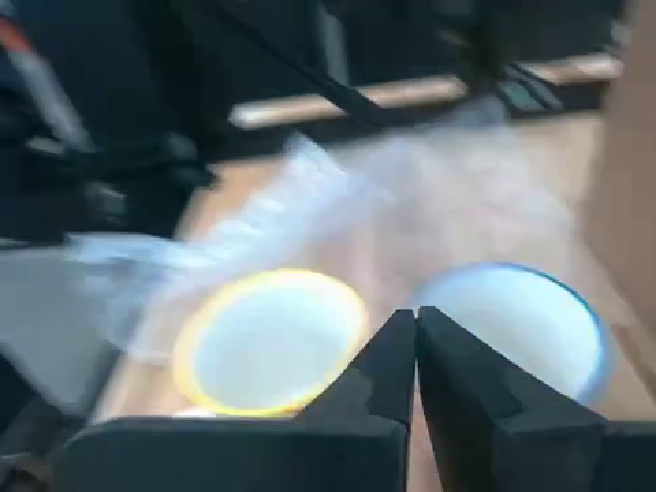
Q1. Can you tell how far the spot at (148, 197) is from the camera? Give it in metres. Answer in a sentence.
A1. The spot at (148, 197) appears at a camera distance of 0.543 metres.

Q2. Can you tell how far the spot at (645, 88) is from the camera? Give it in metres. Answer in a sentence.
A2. The spot at (645, 88) appears at a camera distance of 0.258 metres.

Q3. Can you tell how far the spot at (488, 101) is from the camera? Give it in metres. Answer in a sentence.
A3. The spot at (488, 101) appears at a camera distance of 0.546 metres.

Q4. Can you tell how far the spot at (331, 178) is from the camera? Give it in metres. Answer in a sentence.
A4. The spot at (331, 178) appears at a camera distance of 0.503 metres.

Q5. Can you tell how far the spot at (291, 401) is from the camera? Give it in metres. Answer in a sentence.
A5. The spot at (291, 401) appears at a camera distance of 0.178 metres.

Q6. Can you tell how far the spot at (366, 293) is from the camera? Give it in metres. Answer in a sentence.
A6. The spot at (366, 293) appears at a camera distance of 0.357 metres.

